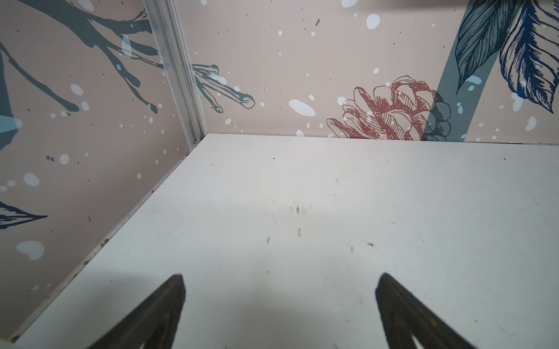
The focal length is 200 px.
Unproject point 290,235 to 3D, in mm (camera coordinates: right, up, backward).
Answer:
(15, -76, -246)

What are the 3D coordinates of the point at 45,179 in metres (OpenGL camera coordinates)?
(-0.283, -0.010, -0.238)

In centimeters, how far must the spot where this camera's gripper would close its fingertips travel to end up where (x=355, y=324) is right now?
12.8

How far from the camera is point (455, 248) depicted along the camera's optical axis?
224 millimetres

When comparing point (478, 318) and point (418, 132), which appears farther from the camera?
point (418, 132)

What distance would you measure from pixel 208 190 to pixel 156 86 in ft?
0.81

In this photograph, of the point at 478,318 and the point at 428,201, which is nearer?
the point at 478,318

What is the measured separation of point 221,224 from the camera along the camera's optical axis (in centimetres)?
26.3

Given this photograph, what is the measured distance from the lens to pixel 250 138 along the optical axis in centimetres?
45.6

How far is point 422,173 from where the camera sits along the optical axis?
33.1 centimetres

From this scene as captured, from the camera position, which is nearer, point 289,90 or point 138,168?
point 138,168

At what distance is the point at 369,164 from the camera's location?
0.36m

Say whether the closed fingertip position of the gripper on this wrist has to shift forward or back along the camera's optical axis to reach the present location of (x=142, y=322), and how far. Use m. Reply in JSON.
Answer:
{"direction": "back", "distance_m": 0.027}

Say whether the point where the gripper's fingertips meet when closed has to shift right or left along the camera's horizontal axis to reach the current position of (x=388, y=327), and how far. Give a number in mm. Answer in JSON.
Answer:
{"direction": "right", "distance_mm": 47}

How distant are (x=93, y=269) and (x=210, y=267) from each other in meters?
0.13

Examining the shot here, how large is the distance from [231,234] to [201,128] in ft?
1.14

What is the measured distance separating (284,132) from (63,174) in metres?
0.40

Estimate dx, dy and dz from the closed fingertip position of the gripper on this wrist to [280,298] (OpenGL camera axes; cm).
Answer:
(0.2, -6.6, -9.5)

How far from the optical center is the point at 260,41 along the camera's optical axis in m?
0.40

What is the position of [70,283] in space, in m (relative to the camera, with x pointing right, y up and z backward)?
(-0.220, -0.113, -0.208)

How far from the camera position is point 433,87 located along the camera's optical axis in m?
0.41

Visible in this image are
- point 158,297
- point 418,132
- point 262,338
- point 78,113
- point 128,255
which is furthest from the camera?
point 418,132

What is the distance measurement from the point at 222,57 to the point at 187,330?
44.5 cm

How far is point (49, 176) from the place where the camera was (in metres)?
0.24

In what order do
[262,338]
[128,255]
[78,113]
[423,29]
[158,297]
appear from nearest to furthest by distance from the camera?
1. [158,297]
2. [262,338]
3. [128,255]
4. [78,113]
5. [423,29]

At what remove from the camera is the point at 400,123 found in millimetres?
448

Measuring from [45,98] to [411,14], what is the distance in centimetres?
56.3
